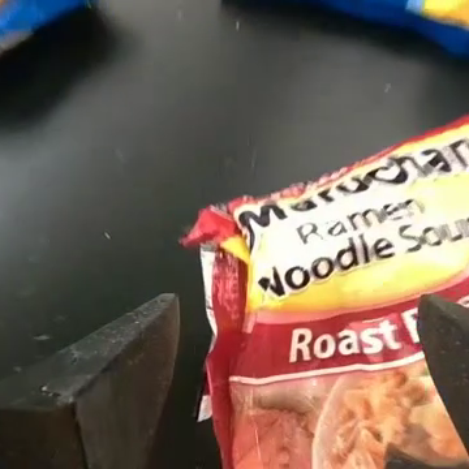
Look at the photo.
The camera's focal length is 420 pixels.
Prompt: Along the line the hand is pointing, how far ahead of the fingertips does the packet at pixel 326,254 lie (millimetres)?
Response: 20

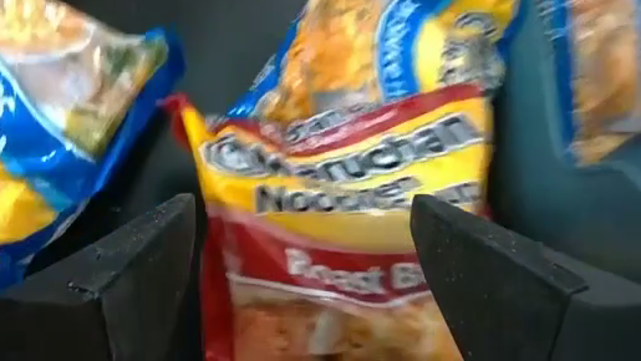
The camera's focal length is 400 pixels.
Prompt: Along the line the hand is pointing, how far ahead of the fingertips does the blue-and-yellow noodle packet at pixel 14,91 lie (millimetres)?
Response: 37

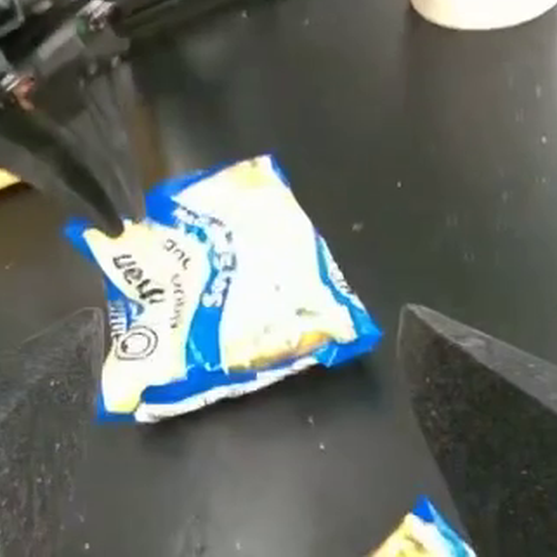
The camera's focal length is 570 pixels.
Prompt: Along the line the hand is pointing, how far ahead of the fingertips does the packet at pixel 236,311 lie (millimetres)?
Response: 112

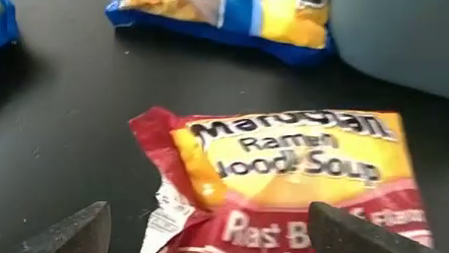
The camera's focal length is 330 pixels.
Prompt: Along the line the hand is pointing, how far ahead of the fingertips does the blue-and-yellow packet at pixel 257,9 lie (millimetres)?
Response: 79

